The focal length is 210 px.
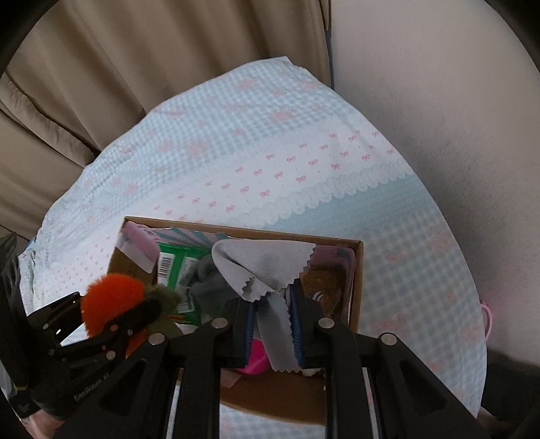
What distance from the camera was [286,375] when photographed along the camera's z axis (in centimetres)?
19.9

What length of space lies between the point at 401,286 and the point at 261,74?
0.57 metres

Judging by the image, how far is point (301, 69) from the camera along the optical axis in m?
0.46

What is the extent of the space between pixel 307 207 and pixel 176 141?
0.36 m

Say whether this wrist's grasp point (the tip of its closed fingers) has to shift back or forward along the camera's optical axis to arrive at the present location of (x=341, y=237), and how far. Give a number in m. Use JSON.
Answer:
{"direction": "forward", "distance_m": 0.144}

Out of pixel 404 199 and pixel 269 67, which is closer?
pixel 404 199

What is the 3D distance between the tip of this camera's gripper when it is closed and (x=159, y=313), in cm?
9.8

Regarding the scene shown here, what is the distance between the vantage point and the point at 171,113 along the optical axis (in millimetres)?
456

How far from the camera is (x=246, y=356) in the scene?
0.224 ft

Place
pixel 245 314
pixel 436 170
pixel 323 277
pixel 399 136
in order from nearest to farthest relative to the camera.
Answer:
1. pixel 245 314
2. pixel 323 277
3. pixel 436 170
4. pixel 399 136

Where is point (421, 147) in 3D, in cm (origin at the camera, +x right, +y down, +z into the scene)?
(34.9, -19.1, 36.1)

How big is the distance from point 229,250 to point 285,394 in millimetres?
156

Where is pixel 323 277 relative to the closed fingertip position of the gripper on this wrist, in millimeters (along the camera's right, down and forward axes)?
(57, 17, 94)

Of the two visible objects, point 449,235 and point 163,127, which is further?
point 163,127

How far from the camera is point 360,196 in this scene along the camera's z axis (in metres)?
0.29

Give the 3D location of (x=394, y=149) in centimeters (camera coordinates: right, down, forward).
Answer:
(22.0, -14.4, 30.5)

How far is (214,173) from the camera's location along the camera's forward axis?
369 millimetres

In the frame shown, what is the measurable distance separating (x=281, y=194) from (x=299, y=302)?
0.24 metres

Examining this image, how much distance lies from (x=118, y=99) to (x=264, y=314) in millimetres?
869

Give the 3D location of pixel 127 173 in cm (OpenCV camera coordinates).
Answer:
(-38.9, -15.1, 45.5)

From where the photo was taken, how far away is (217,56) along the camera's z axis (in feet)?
1.64

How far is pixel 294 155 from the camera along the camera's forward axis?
341 mm

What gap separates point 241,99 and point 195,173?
218 millimetres

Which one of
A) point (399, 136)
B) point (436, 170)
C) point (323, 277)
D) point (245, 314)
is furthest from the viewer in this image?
point (399, 136)

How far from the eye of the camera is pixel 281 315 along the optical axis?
0.356 ft

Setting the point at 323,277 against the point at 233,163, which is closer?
the point at 323,277

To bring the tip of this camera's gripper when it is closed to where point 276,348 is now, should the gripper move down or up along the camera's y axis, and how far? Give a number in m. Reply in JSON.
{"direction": "down", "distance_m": 0.034}
